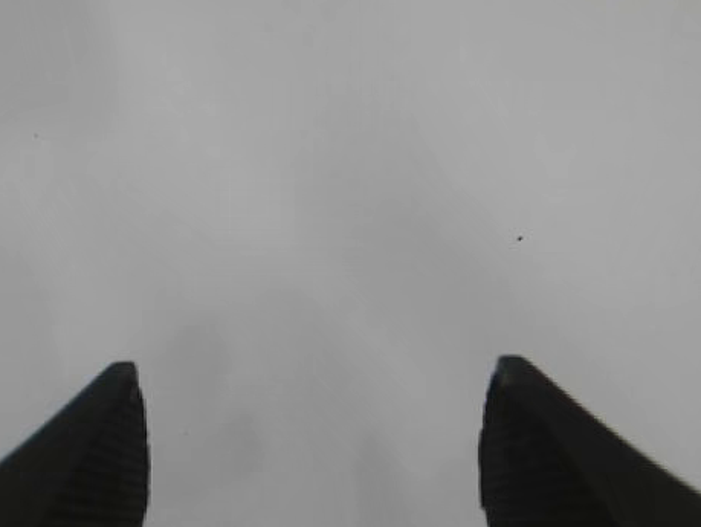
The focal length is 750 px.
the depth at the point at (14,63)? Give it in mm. 268 mm.
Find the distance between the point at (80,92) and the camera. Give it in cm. 27.0 cm.
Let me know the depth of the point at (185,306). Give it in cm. 27.7 cm.
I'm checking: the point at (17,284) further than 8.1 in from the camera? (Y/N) Y.
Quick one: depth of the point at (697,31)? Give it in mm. 270 mm.
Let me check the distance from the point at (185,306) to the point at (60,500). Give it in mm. 196 mm.
